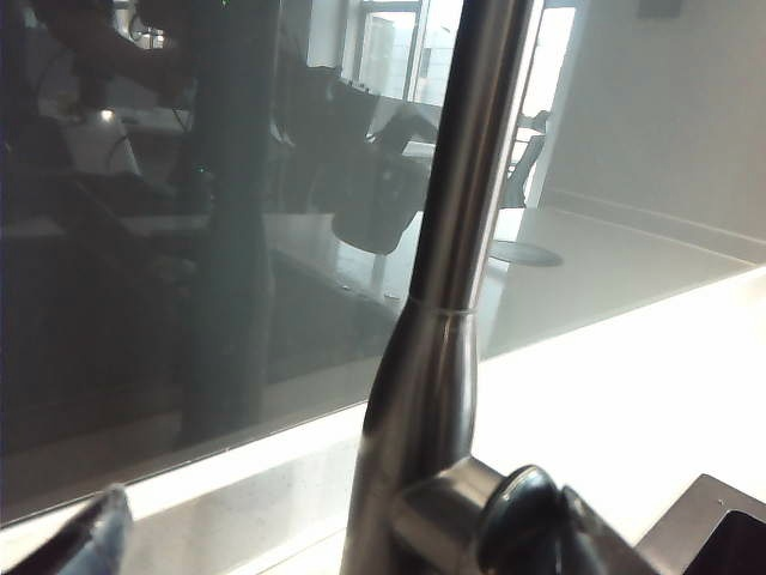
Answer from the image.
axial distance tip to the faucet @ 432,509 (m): 0.054
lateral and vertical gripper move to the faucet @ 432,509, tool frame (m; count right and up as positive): 0.021, -0.068
